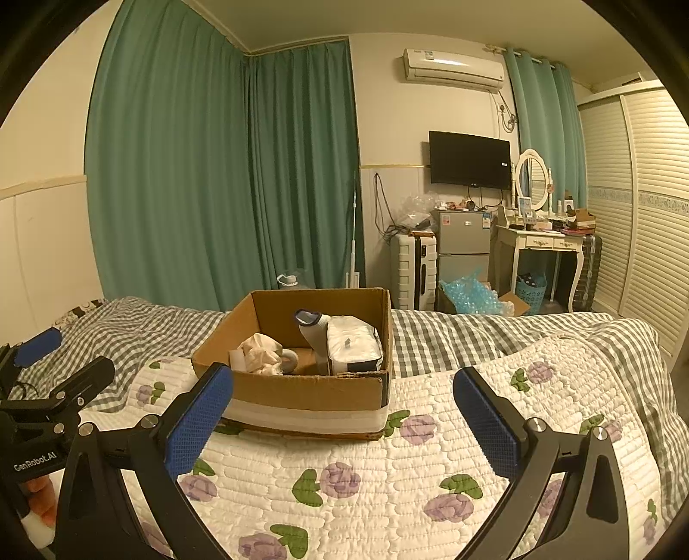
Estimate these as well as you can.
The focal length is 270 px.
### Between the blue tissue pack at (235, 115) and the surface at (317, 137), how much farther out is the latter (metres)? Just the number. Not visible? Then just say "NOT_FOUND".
NOT_FOUND

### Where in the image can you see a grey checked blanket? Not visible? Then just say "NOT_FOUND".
(474, 340)

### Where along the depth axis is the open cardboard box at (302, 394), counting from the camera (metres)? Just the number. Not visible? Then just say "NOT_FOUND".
0.23

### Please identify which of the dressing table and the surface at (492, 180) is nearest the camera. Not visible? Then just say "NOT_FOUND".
dressing table

